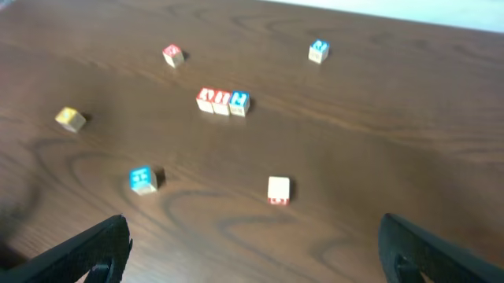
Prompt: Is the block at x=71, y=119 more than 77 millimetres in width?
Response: Nope.

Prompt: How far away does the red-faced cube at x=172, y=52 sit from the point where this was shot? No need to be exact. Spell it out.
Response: Five hundred forty millimetres.

